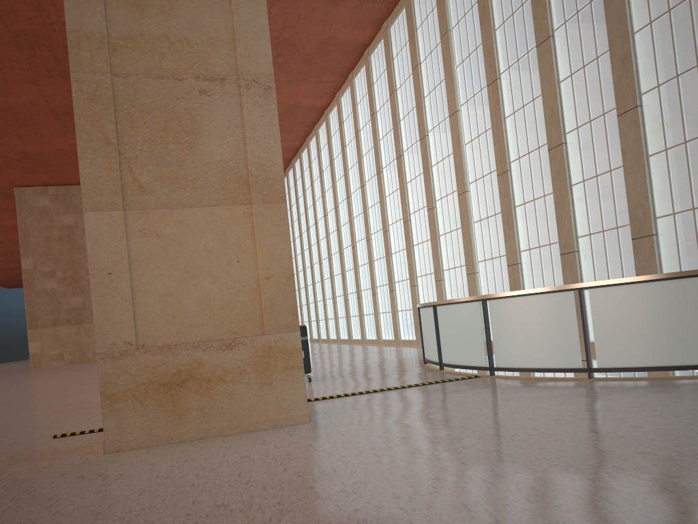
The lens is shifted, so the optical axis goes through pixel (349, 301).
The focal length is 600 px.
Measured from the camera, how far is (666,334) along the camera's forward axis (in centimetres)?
1017

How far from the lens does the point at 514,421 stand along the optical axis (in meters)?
7.92

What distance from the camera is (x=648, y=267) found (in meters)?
16.4

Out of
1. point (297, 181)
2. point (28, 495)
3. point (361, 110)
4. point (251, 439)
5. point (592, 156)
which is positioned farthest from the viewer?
point (297, 181)

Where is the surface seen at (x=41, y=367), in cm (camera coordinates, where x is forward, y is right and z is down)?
(5724, -2920, 624)

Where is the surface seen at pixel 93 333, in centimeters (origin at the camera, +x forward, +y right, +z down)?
(5870, -2491, 308)

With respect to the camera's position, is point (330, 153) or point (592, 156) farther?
point (330, 153)

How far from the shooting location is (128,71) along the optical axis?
912cm

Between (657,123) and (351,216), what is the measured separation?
27.1m

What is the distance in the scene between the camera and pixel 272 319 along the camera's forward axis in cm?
949

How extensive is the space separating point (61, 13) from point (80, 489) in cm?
2898

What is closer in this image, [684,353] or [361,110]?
[684,353]

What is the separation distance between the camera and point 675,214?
15.6 meters

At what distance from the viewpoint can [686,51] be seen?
48.6 ft

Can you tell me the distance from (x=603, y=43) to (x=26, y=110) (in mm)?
36345

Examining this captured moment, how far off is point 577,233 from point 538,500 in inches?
635

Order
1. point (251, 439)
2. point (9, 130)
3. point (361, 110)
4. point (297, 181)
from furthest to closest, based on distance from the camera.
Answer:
point (297, 181) → point (9, 130) → point (361, 110) → point (251, 439)

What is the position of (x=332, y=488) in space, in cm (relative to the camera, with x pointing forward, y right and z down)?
(567, -16, 175)

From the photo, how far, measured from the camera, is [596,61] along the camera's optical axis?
1779 cm

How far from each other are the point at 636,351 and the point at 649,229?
23.4 ft

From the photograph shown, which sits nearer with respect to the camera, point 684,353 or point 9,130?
point 684,353

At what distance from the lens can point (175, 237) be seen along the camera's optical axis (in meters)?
9.17

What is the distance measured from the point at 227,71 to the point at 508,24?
1591 cm
